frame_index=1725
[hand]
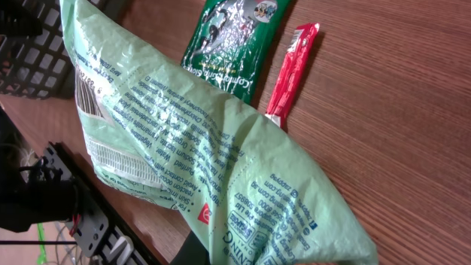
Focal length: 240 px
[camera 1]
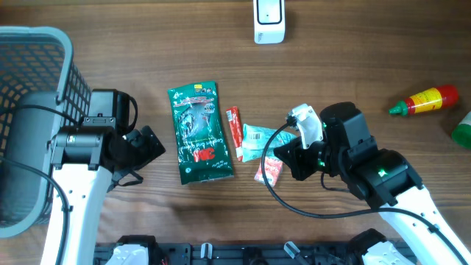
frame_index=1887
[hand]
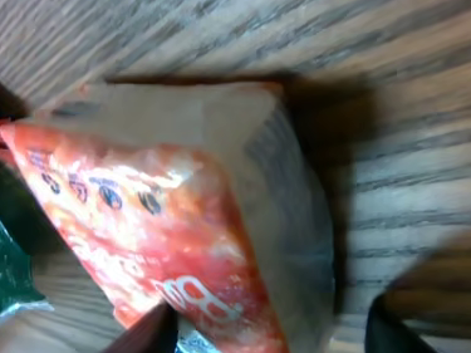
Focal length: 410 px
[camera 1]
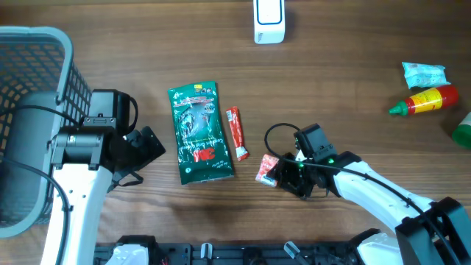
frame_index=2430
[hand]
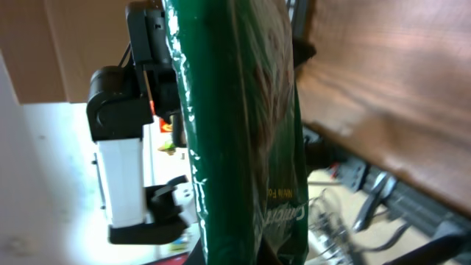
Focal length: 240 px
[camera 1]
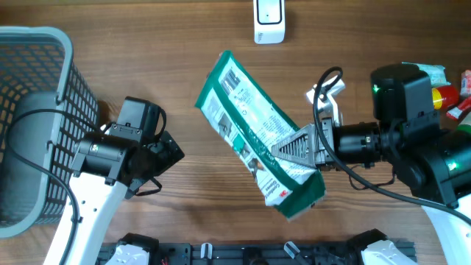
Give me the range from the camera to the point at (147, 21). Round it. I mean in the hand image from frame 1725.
approx. 0.44 m
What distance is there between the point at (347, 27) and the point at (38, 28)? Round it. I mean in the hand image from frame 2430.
approx. 0.70 m
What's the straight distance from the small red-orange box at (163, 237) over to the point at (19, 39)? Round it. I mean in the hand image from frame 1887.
approx. 0.07 m
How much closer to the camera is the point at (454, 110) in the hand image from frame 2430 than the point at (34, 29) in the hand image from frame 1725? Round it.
0.05 m
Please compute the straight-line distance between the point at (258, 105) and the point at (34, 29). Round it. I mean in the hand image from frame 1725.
approx. 0.37 m
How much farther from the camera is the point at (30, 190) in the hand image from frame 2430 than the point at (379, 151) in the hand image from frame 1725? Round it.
2.10 m
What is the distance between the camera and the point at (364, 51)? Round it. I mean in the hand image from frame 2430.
approx. 0.44 m
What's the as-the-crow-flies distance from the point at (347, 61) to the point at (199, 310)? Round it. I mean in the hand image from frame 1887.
approx. 0.05 m
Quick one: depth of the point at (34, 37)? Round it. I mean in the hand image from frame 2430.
approx. 0.57 m
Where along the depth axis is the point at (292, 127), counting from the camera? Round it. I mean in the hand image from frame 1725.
approx. 0.29 m
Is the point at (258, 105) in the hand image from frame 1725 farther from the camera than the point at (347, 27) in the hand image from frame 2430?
no
